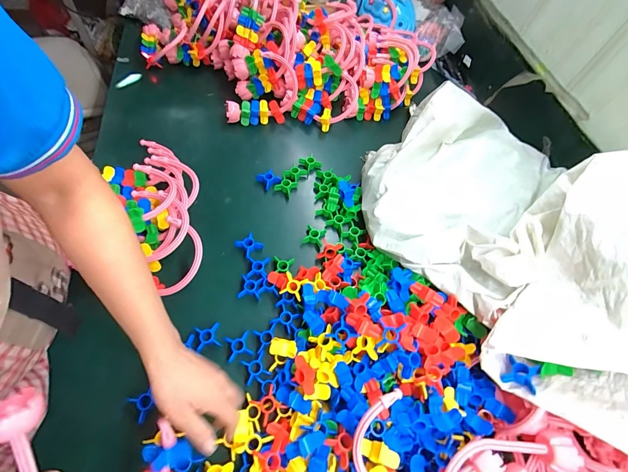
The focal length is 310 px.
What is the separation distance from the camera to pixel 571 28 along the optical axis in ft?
2.14

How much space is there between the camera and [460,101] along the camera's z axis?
1.968 ft

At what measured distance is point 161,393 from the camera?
1.144ft

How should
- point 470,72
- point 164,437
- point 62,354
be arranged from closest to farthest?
point 164,437 → point 62,354 → point 470,72

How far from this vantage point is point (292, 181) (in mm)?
703

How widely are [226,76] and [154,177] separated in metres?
0.41

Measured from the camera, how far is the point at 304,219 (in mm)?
679

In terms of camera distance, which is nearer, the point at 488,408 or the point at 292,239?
the point at 488,408

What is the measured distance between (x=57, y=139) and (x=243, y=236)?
1.249 ft

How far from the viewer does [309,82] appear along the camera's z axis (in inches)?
31.36

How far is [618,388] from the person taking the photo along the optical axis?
1.310ft

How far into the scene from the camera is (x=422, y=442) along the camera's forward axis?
0.44 m

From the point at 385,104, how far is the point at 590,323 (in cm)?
65.2

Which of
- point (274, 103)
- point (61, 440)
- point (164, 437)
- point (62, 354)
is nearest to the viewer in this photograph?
point (164, 437)

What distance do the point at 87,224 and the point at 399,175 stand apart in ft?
1.64

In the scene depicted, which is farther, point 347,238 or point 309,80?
point 309,80

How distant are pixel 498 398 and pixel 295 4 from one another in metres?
0.97

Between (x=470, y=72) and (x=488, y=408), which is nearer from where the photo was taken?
(x=488, y=408)

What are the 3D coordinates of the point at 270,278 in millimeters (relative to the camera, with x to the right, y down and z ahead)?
(-79, 78, 564)

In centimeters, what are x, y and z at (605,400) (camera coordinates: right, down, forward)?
(37.6, 21.2, 39.7)

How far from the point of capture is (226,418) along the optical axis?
0.38 m

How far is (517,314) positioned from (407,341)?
165 millimetres

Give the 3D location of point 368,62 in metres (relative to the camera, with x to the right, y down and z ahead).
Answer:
(0.151, -0.482, 0.857)
